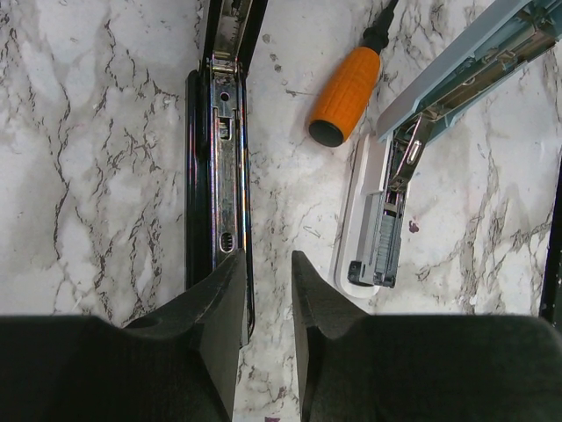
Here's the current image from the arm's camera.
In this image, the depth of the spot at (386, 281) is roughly 19.5 centimeters.
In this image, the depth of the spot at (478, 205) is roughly 26.0 centimeters.
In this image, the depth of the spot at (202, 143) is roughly 17.2 centimeters.
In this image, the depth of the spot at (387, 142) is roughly 20.0 centimeters.
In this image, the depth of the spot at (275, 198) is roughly 20.4 centimeters.
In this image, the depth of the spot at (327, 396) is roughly 5.8 centimeters.
